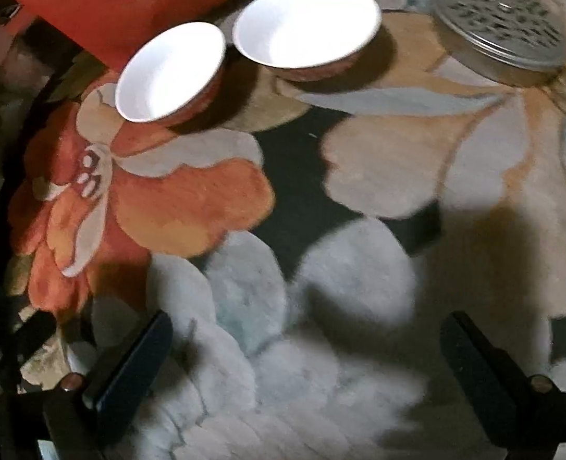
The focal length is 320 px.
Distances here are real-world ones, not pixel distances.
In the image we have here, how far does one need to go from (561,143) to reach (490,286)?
5.53 inches

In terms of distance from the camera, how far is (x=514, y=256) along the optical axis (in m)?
0.177

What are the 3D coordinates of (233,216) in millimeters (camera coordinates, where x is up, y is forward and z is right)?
(10, 238, -37)

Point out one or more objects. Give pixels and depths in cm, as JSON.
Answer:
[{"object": "perforated metal lid", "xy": [499, 26], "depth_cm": 18.0}]

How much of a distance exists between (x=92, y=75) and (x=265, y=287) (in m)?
0.381

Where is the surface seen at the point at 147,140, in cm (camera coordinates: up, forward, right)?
(8.5, 28.2, -13.2)

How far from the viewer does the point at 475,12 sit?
188mm

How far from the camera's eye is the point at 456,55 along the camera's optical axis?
8.48 inches

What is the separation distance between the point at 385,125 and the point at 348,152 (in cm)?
3.7

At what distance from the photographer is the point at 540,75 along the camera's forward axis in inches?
7.03

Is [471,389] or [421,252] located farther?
[421,252]

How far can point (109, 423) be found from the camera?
65 millimetres

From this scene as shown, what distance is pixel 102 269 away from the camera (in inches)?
10.34

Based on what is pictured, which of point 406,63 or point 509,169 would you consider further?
point 406,63

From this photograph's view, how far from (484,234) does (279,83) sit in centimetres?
20.4

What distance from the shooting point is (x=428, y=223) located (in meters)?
0.199

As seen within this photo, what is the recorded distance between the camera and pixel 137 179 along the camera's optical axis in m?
0.274

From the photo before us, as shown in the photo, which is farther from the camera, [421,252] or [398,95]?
[398,95]
